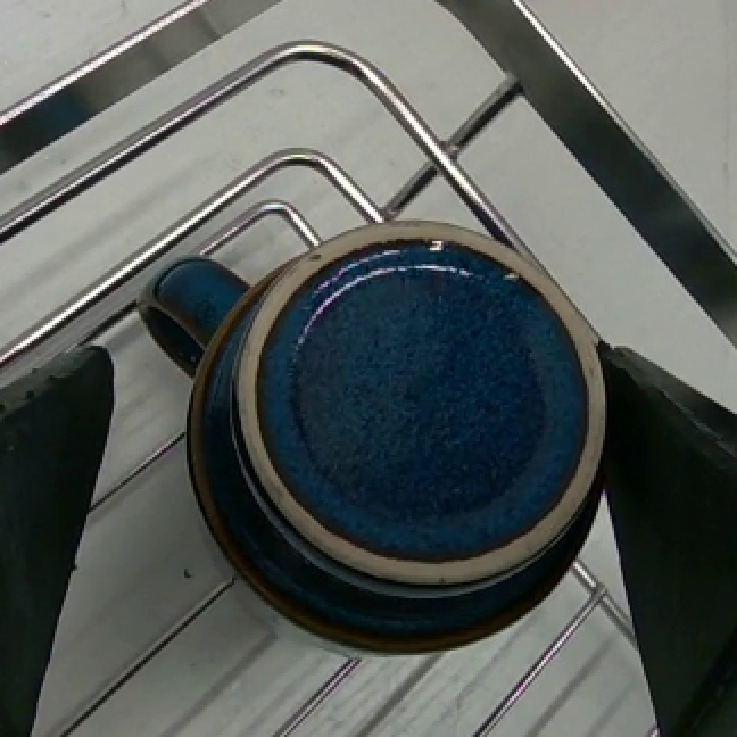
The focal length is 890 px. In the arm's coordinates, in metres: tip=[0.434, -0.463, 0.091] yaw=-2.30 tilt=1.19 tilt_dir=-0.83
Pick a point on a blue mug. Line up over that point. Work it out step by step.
Blue mug: pixel (394, 428)
Going straight down, the gripper lands at: (343, 412)
Gap right in the image ≈ -0.001 m
Gap up in the image ≈ -0.008 m
Image right, in the arm's axes = (cos(yaw), sin(yaw)) = (cos(-2.30), sin(-2.30)) = (-0.666, -0.746)
Image up, in the arm's axes = (-sin(yaw), cos(yaw)) = (0.746, -0.666)
Move = gap right × image right + gap up × image up = -0.001 × (-0.666, -0.746) + (-0.008) × (0.746, -0.666) = (-0.005, 0.006) m
New position = tip + move = (0.434, -0.463) + (-0.005, 0.006) = (0.429, -0.457) m
Distance to move = √((-0.005)² + 0.006²) = 0.008 m
Lined up before moving (within 0.02 m)? 0.008 < 0.02, so yes
